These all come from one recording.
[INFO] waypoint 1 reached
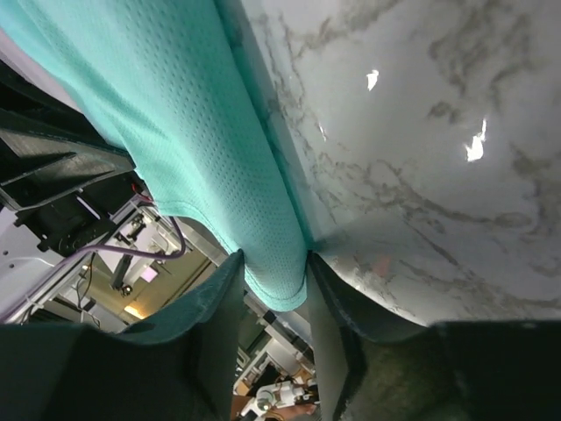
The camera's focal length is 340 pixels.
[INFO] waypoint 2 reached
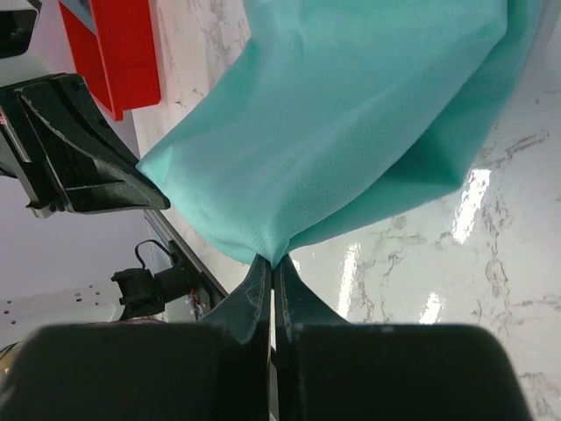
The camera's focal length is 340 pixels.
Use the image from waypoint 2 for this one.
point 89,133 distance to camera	259 mm.
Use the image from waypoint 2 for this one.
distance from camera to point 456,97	169 mm.
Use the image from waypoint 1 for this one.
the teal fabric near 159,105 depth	88 mm.
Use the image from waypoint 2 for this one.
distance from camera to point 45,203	263 mm.
